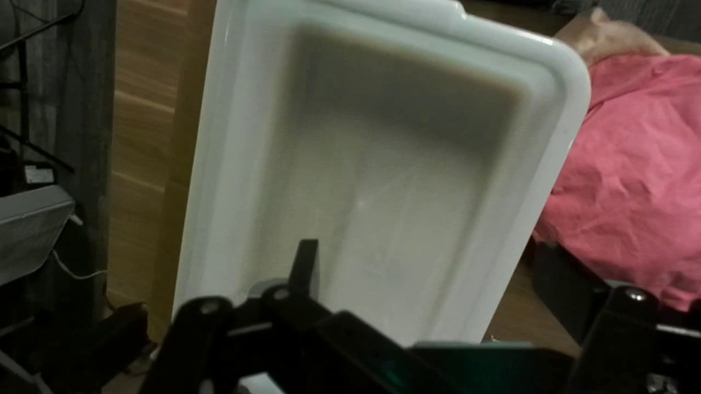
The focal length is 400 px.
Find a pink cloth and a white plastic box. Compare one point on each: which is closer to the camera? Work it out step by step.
Pink cloth: pixel (621, 212), depth ≈ 53.8 cm
White plastic box: pixel (395, 108), depth ≈ 37.9 cm
Depths: 37.9 < 53.8
Closer: white plastic box
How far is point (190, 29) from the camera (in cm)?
42.3
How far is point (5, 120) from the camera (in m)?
1.855
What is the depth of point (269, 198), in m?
0.438
